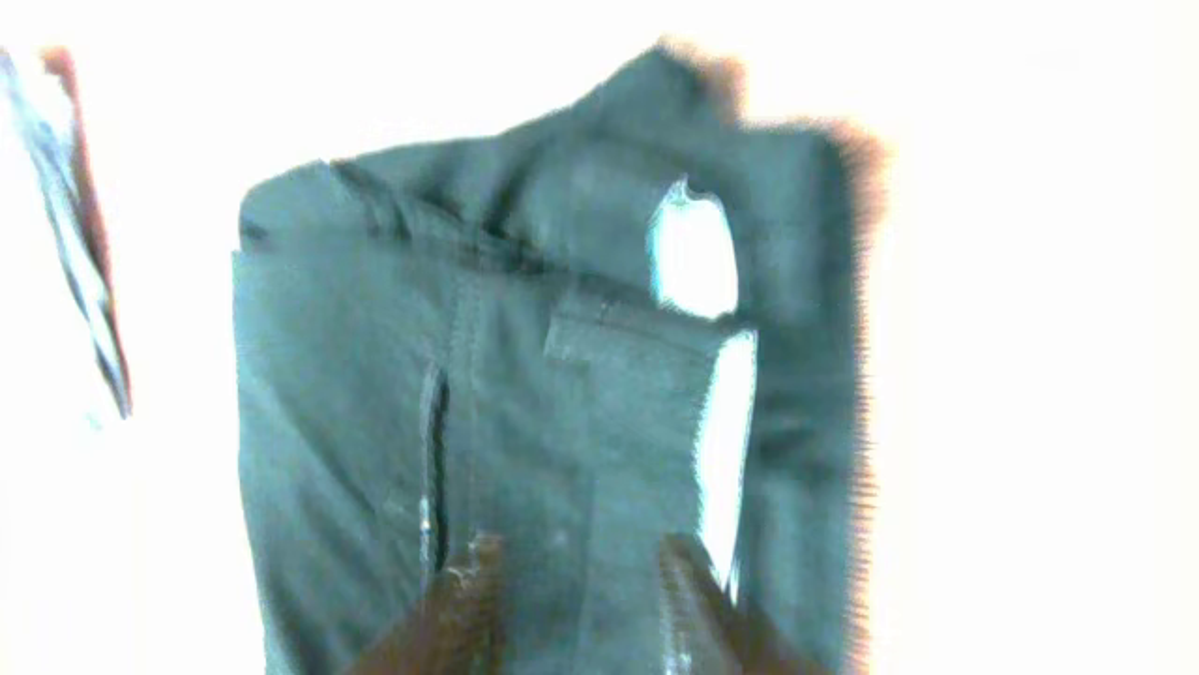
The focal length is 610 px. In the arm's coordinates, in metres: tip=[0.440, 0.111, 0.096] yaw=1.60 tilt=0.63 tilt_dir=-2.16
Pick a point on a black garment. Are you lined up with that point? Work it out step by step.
Black garment: at (452, 357)
Going straight down, the gripper lands at: (762, 433)
Gap right in the image ≈ -0.111 m
Gap up in the image ≈ 0.016 m
Image right, in the arm's axes = (cos(yaw), sin(yaw)) = (cos(1.60), sin(1.60)) = (-0.029, 1.000)
Image up, in the arm's axes = (-sin(yaw), cos(yaw)) = (-1.000, -0.029)
Move = gap right · image right + gap up · image up = -0.111 · (-0.029, 1.000) + 0.016 · (-1.000, -0.029) = (-0.013, -0.111) m
Goal = tip + move = (0.440, 0.111) + (-0.013, -0.111) = (0.427, 0.000) m
Distance to move = √((-0.013)² + (-0.111)²) = 0.112 m
Lined up (within 0.02 m)? 0.112 ≥ 0.02, so no
